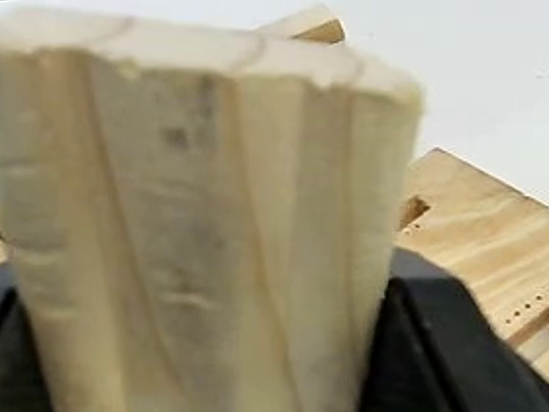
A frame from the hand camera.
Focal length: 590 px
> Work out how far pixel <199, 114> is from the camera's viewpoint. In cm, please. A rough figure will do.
6 centimeters
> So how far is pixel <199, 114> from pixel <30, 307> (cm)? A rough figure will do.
3 centimeters
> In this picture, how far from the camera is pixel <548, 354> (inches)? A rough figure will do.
9 inches
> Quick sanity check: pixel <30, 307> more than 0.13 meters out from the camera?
Nope
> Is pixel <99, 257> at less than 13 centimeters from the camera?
Yep
